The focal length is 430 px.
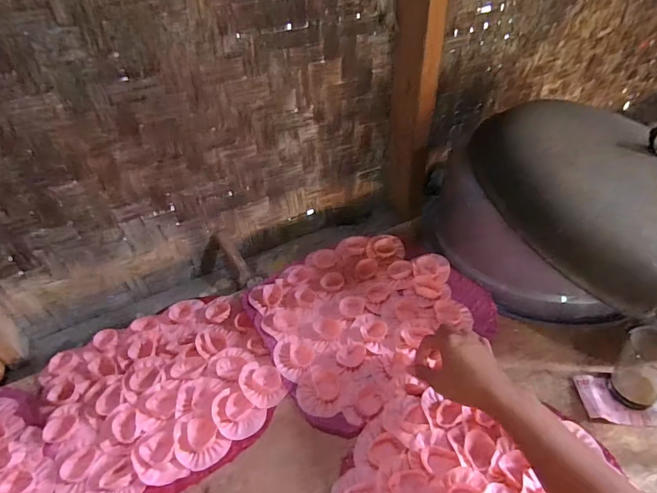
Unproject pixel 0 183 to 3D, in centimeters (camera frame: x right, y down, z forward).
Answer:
(-50.0, -9.8, 65.8)

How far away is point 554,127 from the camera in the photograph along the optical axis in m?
0.657

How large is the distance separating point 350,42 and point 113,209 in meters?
0.523

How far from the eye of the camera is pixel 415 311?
2.237ft

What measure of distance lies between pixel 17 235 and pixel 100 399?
0.327 metres

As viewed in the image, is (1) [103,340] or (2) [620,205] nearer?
(2) [620,205]

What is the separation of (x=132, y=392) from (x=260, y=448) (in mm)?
210

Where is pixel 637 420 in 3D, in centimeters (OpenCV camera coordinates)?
(38.9, 21.7, 53.3)

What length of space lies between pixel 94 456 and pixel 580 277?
665 millimetres

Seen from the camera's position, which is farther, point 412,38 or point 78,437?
point 412,38

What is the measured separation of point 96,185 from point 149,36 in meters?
0.262

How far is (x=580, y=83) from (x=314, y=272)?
92.4 centimetres

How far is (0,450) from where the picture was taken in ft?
1.893

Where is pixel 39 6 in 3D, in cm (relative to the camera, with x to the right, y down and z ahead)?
(-37.5, -31.3, 55.4)

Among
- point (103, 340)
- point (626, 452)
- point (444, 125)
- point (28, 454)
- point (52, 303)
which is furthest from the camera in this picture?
point (444, 125)

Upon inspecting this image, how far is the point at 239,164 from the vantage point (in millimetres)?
826

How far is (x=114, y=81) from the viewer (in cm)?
64.6

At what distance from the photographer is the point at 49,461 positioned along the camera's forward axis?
1.843 feet

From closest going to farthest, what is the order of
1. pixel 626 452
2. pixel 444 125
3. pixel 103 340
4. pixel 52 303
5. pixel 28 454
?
1. pixel 626 452
2. pixel 28 454
3. pixel 103 340
4. pixel 52 303
5. pixel 444 125

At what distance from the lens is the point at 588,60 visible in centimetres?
106.2

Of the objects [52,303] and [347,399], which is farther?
[52,303]

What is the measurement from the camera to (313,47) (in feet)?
2.472

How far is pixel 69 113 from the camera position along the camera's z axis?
2.131ft
